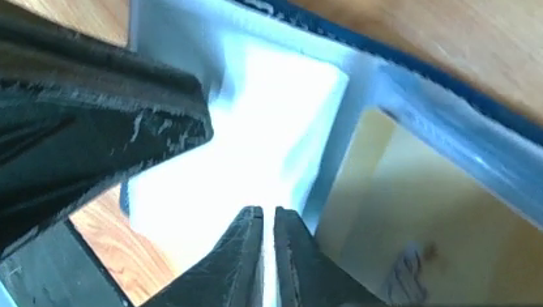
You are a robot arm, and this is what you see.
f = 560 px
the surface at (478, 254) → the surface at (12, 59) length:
100 mm.
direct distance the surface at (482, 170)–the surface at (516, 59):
22 mm.
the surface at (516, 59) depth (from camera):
107 mm.
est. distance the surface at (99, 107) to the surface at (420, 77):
69 mm.
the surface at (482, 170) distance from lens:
110 mm.
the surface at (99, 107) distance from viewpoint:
121 mm.
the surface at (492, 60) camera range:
110 mm.
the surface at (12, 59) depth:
108 mm.
